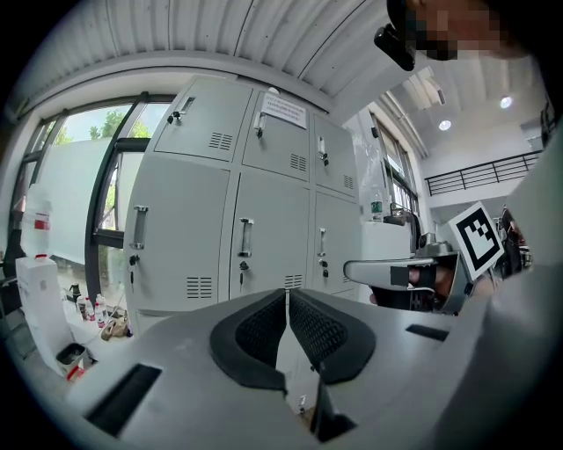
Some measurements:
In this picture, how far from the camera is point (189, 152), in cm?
32.4
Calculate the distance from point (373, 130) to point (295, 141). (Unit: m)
2.482
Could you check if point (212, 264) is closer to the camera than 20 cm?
No.
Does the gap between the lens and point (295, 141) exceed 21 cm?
Yes.
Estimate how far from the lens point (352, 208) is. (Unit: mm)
601
